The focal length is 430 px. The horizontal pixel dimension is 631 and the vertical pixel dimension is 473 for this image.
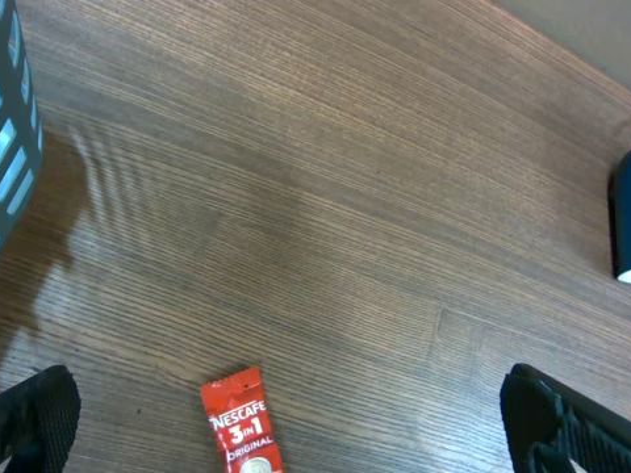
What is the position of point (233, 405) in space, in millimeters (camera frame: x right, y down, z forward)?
(-45, 92, 230)

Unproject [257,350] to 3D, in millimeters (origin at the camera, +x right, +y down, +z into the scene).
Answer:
(-35, 67, 248)

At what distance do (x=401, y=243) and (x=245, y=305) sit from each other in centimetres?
11.8

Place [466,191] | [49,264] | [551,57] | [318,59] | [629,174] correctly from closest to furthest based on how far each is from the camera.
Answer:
1. [49,264]
2. [318,59]
3. [466,191]
4. [629,174]
5. [551,57]

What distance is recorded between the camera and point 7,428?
70 millimetres

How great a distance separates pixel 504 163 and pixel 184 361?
285 mm

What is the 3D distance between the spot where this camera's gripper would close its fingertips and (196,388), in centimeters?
15.7

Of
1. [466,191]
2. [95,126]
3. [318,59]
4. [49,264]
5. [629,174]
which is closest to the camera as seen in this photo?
[49,264]

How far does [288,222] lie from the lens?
0.272 metres

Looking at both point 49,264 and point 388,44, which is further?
point 388,44

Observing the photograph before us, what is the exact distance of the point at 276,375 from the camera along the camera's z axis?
24.9 centimetres

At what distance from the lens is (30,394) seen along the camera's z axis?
7.6 cm

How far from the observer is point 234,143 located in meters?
0.271

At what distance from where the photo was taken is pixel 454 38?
0.363 metres

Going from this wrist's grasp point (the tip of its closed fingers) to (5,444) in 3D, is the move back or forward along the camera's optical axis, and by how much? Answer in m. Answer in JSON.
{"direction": "back", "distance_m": 0.026}

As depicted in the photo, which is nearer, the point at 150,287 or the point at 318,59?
the point at 150,287

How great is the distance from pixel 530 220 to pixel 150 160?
0.950ft

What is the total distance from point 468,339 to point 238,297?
165 mm

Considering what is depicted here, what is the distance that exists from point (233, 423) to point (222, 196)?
131 millimetres

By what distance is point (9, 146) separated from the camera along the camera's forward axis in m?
0.167

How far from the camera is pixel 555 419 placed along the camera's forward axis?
0.079 metres

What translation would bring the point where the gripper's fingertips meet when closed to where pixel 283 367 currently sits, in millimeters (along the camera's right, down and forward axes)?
(-13, 44, 157)

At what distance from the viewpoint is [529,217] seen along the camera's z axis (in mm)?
349

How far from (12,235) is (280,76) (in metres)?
0.191

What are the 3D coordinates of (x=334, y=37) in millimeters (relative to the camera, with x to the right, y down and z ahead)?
(14, -148, 317)

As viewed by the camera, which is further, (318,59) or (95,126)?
(318,59)

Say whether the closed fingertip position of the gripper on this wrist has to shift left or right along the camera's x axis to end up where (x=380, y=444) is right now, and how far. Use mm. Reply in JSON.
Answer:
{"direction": "right", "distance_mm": 46}
